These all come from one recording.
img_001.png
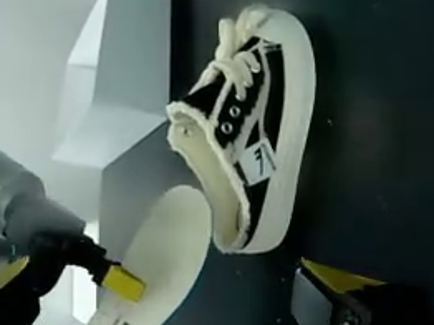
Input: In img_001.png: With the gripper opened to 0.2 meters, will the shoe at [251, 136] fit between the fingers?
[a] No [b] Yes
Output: b
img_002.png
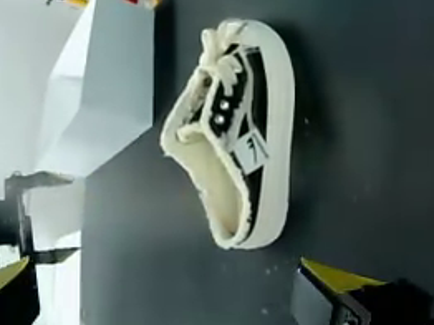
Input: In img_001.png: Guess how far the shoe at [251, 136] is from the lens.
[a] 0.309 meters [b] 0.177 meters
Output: a
